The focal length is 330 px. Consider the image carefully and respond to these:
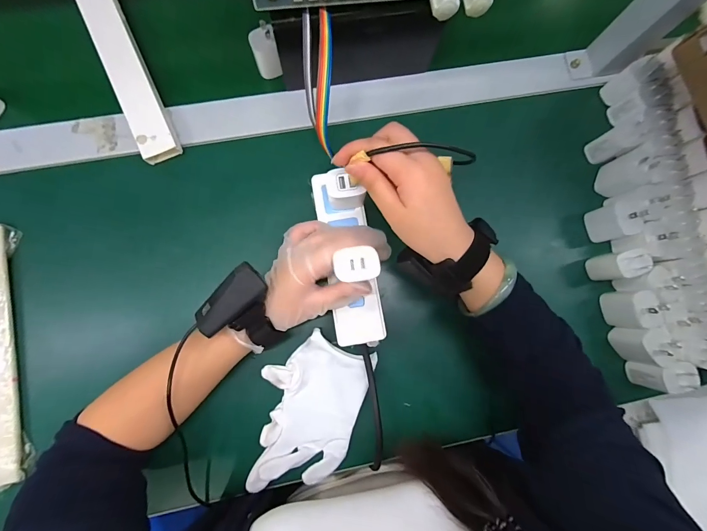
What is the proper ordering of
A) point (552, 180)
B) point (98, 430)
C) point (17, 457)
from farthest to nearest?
point (552, 180) > point (17, 457) > point (98, 430)

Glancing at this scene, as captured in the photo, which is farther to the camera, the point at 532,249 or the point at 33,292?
the point at 532,249

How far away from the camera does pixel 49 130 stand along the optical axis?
0.383 m

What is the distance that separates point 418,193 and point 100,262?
1.263 feet

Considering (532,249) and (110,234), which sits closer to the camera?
(110,234)

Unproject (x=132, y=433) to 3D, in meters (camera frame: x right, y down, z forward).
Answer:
(-0.196, 0.149, 0.292)

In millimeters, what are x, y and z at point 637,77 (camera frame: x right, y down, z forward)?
(339, -224, 385)

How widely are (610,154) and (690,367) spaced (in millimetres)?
252

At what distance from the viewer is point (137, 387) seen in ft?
0.997

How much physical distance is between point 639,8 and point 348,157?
383 millimetres

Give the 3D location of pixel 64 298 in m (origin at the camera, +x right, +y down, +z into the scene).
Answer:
(-0.335, 0.038, 0.383)

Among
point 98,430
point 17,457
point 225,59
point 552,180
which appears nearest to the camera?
point 98,430

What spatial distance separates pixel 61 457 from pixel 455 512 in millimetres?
328

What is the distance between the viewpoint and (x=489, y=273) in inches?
11.70

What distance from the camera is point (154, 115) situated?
37.3cm

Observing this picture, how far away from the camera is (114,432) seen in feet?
0.942

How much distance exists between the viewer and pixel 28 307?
1.206ft

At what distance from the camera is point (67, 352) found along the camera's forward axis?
38.4cm

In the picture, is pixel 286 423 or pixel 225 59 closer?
pixel 286 423

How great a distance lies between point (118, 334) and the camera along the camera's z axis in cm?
41.2

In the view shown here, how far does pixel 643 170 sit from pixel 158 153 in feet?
1.813

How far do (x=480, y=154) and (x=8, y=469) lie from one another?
706 millimetres

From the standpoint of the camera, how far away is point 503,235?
1.627 feet
